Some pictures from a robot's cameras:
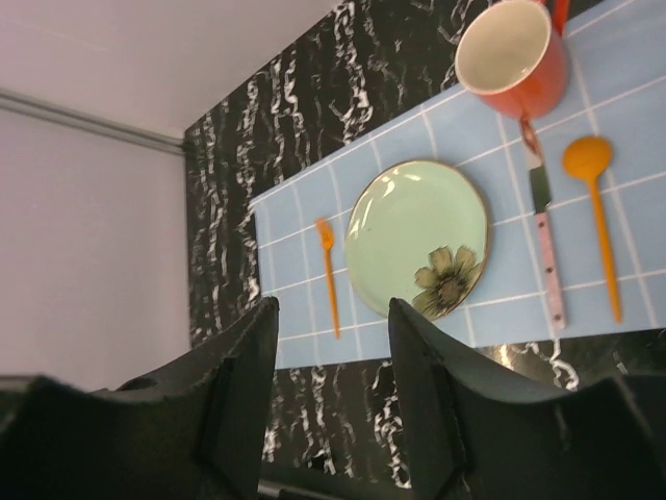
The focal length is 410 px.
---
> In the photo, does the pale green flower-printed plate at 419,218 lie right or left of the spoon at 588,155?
left
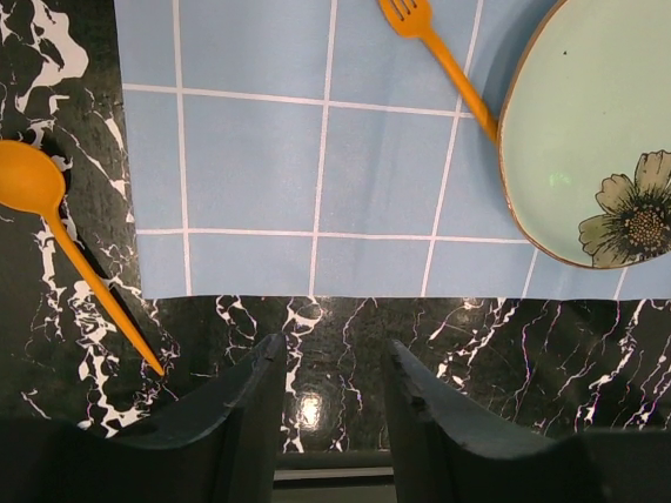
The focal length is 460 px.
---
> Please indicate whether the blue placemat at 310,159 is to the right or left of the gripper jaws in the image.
left
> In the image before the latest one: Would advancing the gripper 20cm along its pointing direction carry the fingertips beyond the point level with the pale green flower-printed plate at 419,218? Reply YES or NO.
NO
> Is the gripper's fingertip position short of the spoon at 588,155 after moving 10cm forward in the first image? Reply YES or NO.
YES
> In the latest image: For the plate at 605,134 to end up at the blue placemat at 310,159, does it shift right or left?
left
